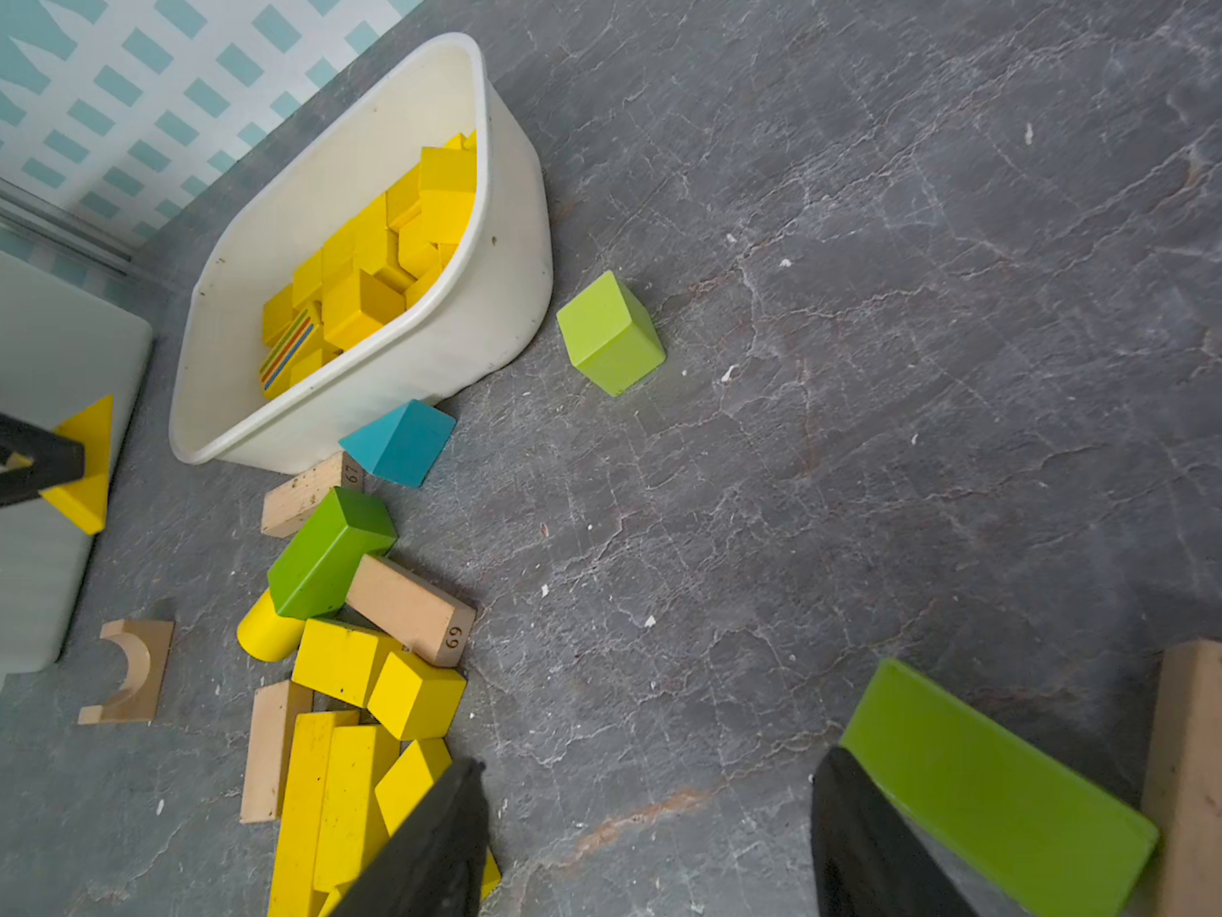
(1) The green cube at x=607, y=327 is how far from the camera?
Solution: About 8.9 inches.
(2) closer one? the yellow block at x=415, y=697 / the green brick at x=1041, y=831
Solution: The green brick.
(3) Planning a pinch grasp: is the yellow block at x=415, y=697 narrower than the 2 inches finger gap? Reply YES or NO.
Solution: YES.
(4) How broad is the green brick at x=1041, y=831?
Solution: About 1.1 inches.
